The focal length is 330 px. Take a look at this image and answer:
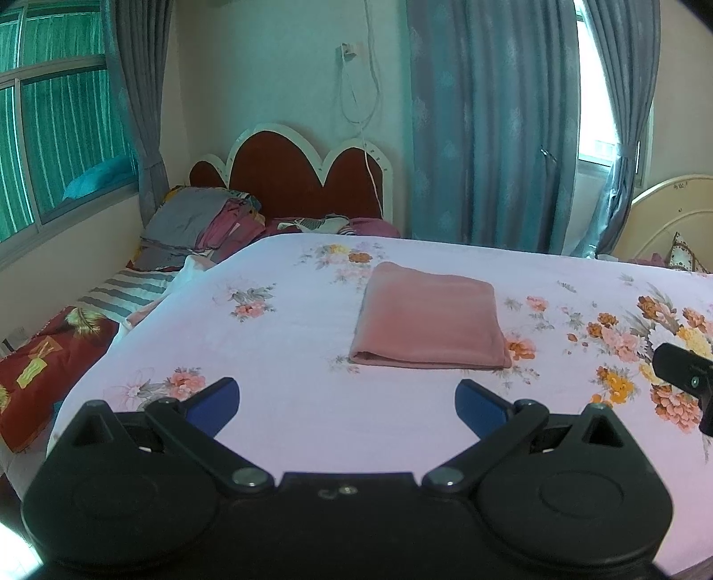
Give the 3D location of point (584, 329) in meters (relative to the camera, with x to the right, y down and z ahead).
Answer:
(0.457, 0.053, 0.525)

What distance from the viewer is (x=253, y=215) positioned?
178.8cm

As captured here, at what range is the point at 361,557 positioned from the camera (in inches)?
1.60

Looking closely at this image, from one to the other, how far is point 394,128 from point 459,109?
1.238 ft

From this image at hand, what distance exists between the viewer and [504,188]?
57.15 inches

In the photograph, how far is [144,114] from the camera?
1.540m

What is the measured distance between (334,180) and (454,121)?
72.5cm

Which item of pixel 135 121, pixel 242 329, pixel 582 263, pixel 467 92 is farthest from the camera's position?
pixel 135 121

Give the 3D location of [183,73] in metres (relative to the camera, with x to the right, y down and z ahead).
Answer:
(-1.174, -1.616, 1.719)

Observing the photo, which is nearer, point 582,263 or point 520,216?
point 582,263

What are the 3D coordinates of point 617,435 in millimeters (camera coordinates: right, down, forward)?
(78, 39, 67)

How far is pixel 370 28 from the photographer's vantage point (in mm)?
1307

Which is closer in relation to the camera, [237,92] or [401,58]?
[401,58]

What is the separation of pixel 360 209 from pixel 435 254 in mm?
1028

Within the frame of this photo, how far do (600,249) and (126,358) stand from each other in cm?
193.3

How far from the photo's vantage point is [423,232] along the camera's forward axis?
1.700m

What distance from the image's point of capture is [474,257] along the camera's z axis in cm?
81.8

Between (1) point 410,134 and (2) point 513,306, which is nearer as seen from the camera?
(2) point 513,306

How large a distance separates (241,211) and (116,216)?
0.817 metres

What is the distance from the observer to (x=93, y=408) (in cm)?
7.4

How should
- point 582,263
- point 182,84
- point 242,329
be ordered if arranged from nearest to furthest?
point 242,329 < point 582,263 < point 182,84

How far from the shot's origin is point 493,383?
1.444 feet

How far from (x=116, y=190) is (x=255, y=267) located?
154.4 centimetres
